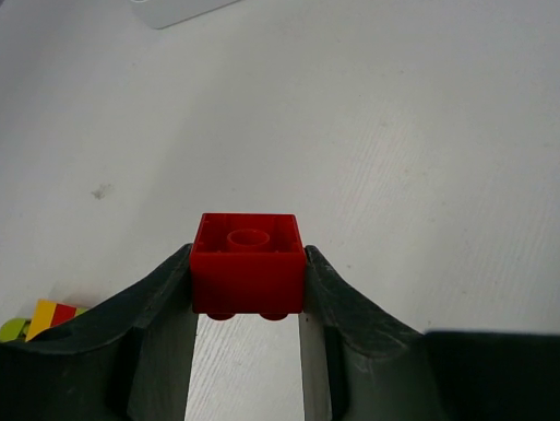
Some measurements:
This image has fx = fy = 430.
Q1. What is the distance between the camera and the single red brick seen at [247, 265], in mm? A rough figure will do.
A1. 116

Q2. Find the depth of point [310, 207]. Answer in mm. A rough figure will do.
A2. 368

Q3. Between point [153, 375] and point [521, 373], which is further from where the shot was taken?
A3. point [153, 375]

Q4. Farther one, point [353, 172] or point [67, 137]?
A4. point [67, 137]

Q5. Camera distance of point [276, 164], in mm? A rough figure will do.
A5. 383

